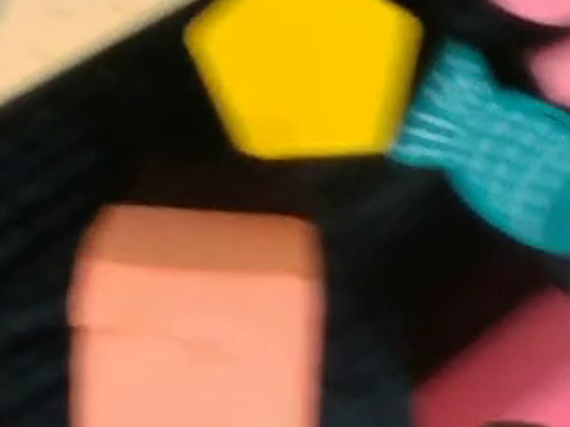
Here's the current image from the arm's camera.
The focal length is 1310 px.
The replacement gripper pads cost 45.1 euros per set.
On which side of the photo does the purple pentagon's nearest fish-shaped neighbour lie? The right, but the pentagon is yellow.
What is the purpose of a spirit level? A spirit level is used to check whether a surface is horizontal or vertical.
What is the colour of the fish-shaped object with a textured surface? Teal.
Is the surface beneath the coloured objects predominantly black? Yes, it is.
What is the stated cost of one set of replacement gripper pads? One set of replacement gripper pads costs 45.1 euros.
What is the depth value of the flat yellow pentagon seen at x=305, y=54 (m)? 0.219 m from the camera.
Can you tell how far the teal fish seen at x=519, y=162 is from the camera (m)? Around 0.230 m.
